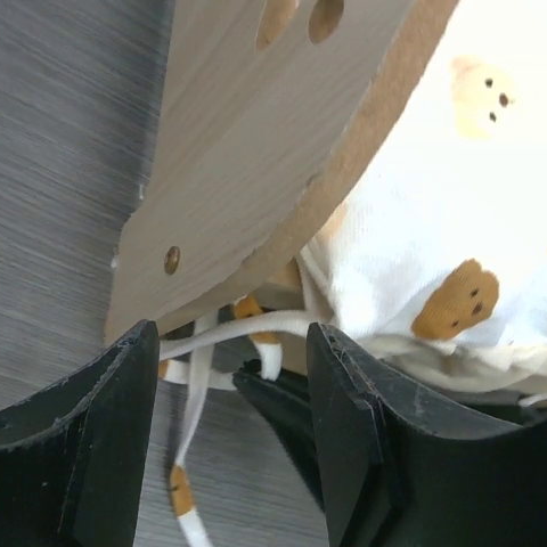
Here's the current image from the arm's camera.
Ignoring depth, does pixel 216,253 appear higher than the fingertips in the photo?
yes
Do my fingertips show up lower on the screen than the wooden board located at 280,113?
yes
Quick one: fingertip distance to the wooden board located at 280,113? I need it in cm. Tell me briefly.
approx 6.8 cm
